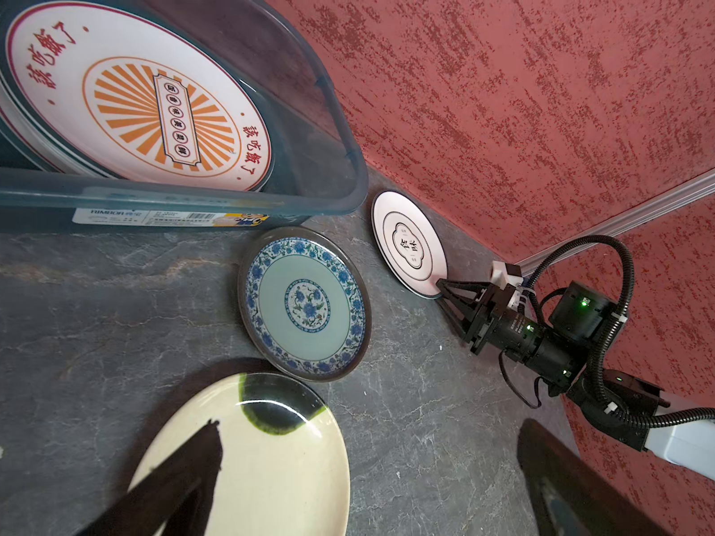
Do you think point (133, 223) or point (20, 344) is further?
point (133, 223)

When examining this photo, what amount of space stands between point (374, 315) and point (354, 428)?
4.90 inches

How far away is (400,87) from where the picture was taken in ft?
1.465

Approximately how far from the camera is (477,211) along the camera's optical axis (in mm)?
684

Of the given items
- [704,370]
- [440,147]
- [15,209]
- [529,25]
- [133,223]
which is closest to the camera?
[15,209]

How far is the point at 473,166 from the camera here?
0.574m

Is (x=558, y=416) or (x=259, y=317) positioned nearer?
(x=259, y=317)

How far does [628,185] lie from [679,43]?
0.304 m

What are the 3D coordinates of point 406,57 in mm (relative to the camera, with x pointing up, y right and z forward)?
(271, 68, 412)

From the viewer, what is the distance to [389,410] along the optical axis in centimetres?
33.0

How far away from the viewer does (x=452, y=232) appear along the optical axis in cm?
64.1

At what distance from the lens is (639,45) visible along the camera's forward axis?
0.404 m

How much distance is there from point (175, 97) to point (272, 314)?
0.648 ft

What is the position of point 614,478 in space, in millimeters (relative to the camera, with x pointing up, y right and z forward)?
(-423, 551, 625)

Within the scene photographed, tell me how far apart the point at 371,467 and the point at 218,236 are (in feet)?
0.812

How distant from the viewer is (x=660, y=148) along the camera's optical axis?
560 millimetres

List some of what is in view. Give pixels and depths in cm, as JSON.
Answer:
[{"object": "cream plate", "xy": [269, 463], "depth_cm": 23.0}, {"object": "sunburst plate", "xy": [139, 106], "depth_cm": 24.3}]

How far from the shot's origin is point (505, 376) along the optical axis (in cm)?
53.3
